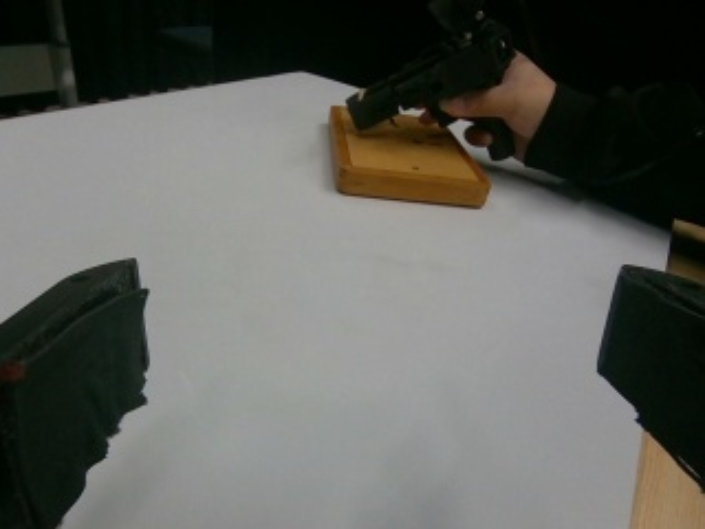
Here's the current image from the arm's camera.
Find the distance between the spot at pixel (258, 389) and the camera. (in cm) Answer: Its depth is about 20.0 cm.
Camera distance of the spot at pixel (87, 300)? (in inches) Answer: 2.7 in.
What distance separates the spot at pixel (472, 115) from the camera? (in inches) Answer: 16.3 in, roughly.
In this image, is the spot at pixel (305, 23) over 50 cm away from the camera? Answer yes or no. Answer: yes
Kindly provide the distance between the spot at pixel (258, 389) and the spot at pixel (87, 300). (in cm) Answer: Somewhere around 13.9 cm.
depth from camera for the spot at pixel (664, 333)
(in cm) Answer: 8.1 cm from the camera.
